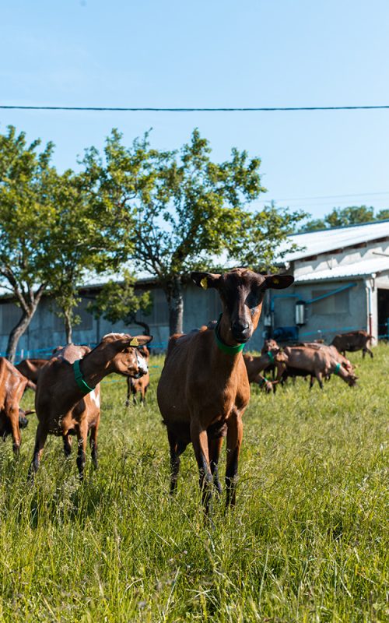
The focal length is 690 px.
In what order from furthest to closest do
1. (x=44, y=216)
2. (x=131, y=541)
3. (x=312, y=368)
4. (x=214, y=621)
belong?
(x=44, y=216) > (x=312, y=368) > (x=131, y=541) > (x=214, y=621)

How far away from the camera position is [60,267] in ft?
86.6

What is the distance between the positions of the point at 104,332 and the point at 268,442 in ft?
89.6

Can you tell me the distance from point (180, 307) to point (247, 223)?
345 centimetres

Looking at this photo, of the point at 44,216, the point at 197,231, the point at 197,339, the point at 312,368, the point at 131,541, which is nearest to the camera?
the point at 131,541

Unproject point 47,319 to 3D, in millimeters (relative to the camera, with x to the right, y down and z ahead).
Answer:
(-8049, 448, 37906)

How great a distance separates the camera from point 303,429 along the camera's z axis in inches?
361

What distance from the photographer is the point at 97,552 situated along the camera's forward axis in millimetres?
4152

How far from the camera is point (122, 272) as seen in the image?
2719 centimetres

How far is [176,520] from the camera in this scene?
4.85 meters

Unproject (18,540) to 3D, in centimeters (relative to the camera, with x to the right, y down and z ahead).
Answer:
(-113, 146, 442)

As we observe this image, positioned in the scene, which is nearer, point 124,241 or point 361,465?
point 361,465

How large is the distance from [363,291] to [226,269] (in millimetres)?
9672

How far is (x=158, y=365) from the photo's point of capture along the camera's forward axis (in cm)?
2189

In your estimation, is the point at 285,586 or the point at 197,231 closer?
the point at 285,586

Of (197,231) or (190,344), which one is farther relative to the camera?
(197,231)

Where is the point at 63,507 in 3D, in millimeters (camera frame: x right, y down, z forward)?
(-982, 1466, 5176)

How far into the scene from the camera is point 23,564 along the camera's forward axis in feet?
13.6

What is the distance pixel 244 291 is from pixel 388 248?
3185 cm

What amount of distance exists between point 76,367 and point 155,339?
26630mm

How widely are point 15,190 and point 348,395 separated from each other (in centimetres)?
1755

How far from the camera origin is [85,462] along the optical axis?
289 inches

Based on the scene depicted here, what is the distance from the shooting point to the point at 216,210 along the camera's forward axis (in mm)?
20125
